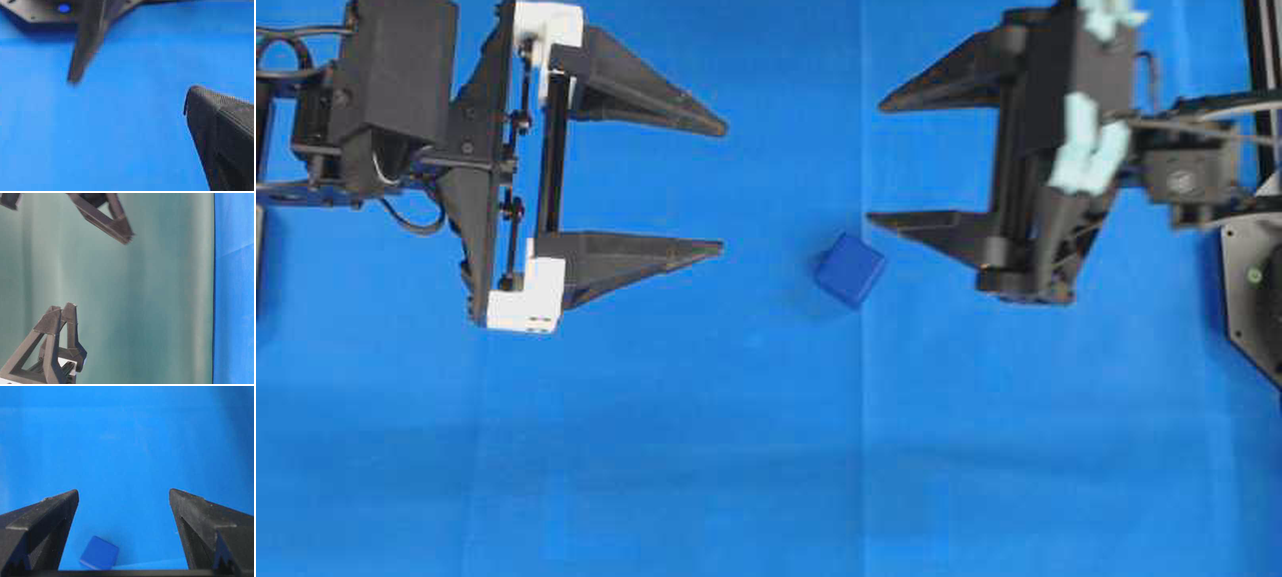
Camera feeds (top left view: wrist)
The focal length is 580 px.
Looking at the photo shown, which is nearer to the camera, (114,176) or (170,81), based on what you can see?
(114,176)

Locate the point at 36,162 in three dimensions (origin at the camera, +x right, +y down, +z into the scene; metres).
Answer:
(-0.081, 0.060, 0.512)

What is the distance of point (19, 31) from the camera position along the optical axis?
627 mm

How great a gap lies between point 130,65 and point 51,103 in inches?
3.82

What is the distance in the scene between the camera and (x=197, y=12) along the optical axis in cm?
65.2

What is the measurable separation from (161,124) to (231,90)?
0.285 feet

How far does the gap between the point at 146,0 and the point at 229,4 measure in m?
0.09

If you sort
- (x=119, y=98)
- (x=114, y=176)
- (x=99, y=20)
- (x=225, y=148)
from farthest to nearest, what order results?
(x=119, y=98), (x=114, y=176), (x=99, y=20), (x=225, y=148)

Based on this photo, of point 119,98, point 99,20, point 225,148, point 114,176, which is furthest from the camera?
point 119,98

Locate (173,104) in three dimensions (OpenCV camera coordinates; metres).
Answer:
(0.045, 0.008, 0.573)

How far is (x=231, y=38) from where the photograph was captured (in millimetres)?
645

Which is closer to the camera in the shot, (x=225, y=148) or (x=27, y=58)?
(x=225, y=148)

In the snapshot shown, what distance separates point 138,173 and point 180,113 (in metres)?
0.09

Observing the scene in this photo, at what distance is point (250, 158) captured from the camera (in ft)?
0.39

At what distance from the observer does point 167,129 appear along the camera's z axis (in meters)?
0.55

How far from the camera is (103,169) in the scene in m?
0.51

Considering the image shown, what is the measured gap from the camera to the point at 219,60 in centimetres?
62.0

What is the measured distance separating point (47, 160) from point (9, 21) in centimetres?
19.4

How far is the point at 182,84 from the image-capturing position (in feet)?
1.95

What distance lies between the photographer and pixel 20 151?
0.52 metres

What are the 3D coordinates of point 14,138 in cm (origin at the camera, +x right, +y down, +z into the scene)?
(-10.4, 3.9, 53.0)

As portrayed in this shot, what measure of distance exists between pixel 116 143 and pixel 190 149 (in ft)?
0.22

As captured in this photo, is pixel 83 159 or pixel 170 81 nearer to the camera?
pixel 83 159
